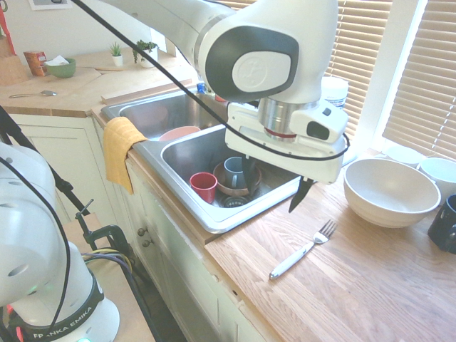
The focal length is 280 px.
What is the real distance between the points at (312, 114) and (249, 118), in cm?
10.6
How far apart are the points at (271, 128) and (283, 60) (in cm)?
11.0
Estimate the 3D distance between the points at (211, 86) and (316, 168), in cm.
20.2
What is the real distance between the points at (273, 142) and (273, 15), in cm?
18.8
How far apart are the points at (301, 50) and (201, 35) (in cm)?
11.5
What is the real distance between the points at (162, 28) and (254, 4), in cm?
13.1
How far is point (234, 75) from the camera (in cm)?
30.3
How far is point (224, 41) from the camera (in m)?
0.29
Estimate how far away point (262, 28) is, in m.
0.29
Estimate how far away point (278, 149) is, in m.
0.44
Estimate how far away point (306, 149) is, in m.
0.41
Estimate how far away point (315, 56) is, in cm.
33.0
